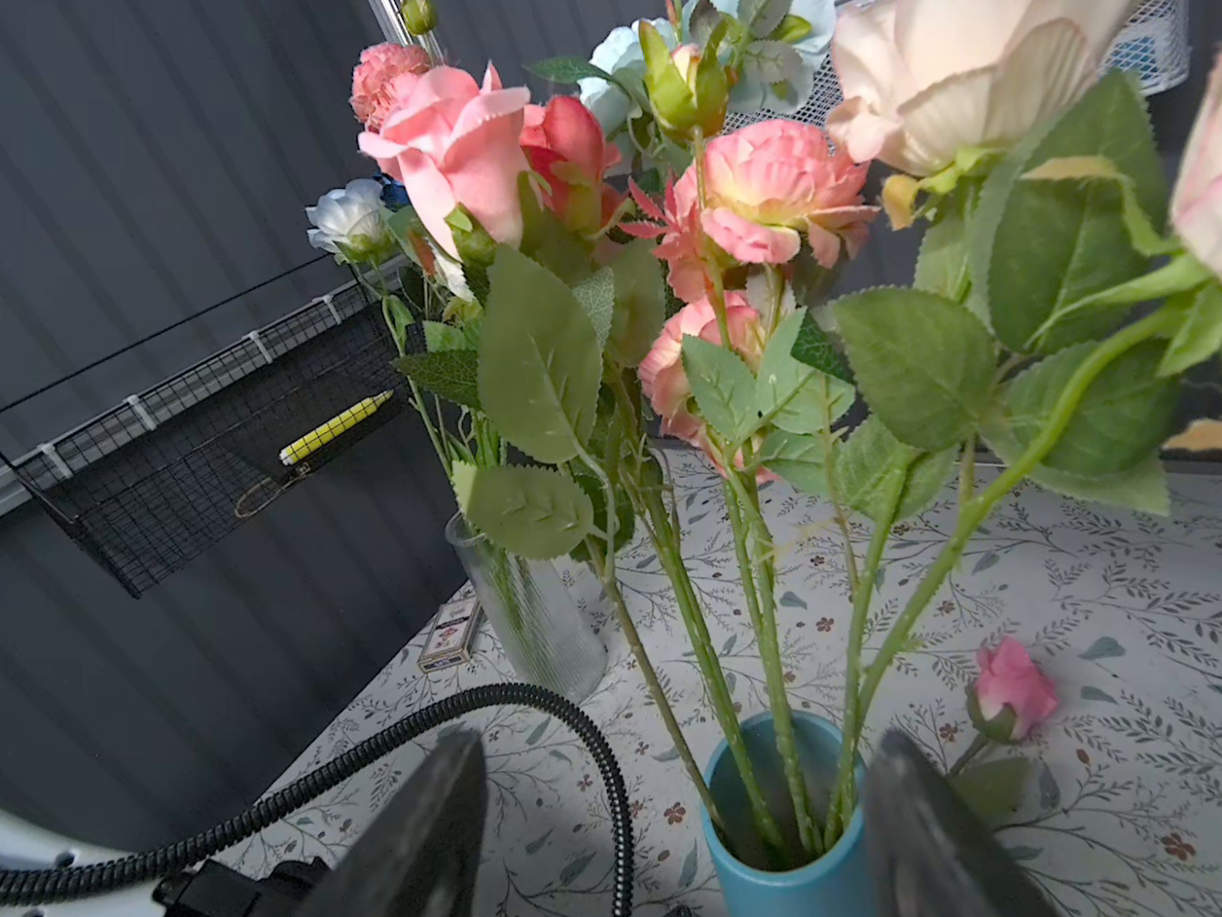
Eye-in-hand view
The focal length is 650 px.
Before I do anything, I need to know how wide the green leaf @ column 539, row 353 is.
43 mm.
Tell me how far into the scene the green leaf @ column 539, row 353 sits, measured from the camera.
218 mm.
